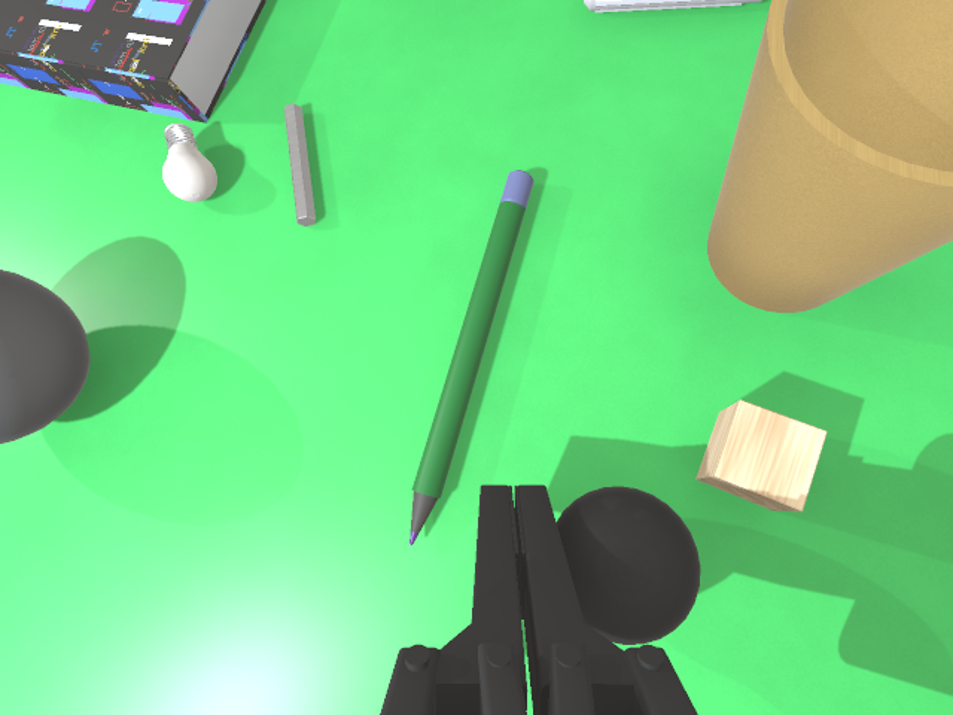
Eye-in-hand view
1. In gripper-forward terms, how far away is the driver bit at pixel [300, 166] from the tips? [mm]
109 mm
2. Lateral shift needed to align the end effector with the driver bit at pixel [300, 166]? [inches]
Left by 3.4 in
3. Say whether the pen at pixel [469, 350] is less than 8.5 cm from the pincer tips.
Yep
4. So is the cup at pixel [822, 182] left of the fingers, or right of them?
Right
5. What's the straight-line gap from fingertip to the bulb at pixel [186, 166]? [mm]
194 mm
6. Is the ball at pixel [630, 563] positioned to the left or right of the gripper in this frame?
Right
